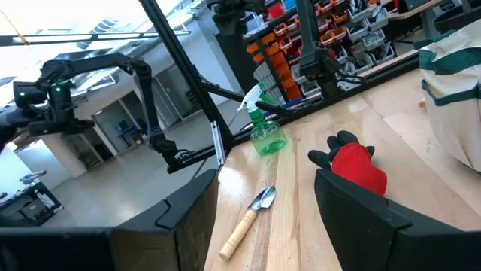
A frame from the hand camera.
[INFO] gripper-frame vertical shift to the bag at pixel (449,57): Up 0.045 meters.
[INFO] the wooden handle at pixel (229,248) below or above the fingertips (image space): Below.
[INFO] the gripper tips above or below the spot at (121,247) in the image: Above.
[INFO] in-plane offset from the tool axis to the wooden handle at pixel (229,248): Left 0.029 meters, down 0.229 meters.
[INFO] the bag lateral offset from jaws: Right 0.200 meters.
